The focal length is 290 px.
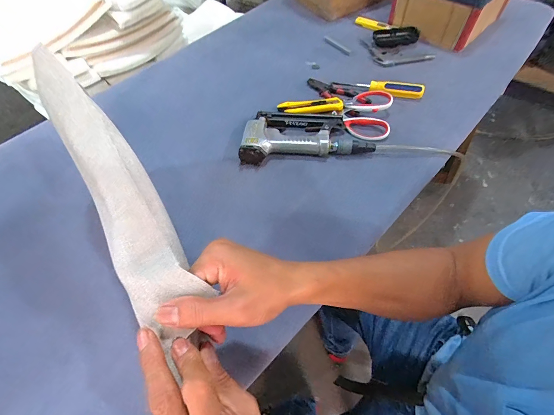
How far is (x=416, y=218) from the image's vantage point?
4.344ft

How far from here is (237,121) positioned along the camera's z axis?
62.7 centimetres

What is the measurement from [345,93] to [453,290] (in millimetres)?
474

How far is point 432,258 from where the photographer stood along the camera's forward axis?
335 mm

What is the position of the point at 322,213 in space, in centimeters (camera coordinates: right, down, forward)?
(7.8, 1.0, 48.7)

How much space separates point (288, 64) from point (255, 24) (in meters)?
0.15

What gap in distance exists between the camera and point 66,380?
0.39 m

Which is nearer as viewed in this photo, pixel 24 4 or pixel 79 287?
pixel 79 287

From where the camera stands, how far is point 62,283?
459 millimetres

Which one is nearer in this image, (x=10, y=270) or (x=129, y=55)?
(x=10, y=270)

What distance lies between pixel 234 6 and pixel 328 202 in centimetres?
196.2

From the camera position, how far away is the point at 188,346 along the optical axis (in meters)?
0.22

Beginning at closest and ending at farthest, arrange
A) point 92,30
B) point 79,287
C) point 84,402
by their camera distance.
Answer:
point 84,402, point 79,287, point 92,30

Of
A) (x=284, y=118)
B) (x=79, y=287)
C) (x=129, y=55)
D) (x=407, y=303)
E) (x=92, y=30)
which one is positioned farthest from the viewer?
(x=129, y=55)

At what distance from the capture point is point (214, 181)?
0.55 metres

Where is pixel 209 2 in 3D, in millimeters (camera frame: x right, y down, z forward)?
(-401, -1230, 1712)

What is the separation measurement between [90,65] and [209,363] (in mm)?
1315

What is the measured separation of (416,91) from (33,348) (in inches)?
31.89

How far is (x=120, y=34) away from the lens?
3.594 ft

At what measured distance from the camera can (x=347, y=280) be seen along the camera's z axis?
0.932 ft

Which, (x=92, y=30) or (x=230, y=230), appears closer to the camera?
(x=230, y=230)

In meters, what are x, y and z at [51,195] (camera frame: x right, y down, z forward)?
(-0.431, -0.023, 0.546)

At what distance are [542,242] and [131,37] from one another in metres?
1.38
